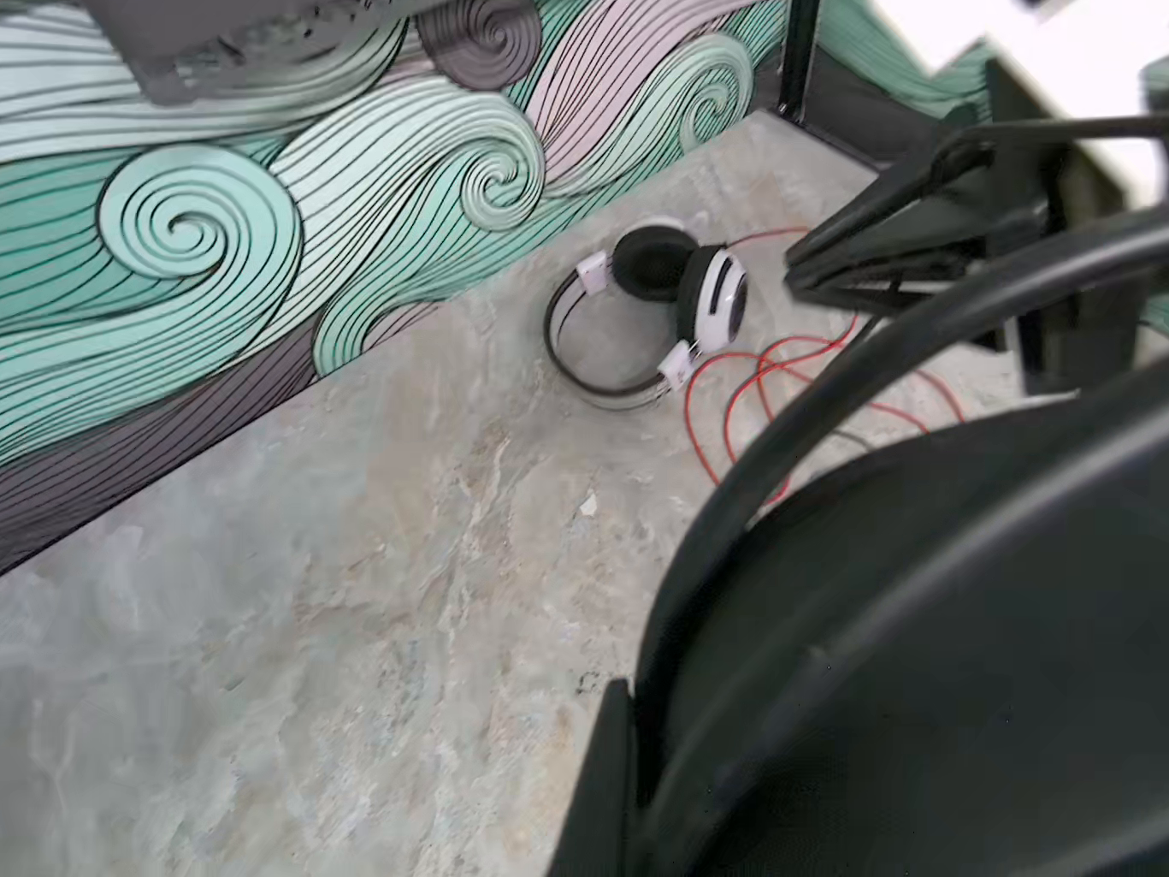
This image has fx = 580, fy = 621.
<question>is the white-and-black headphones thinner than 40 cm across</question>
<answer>yes</answer>
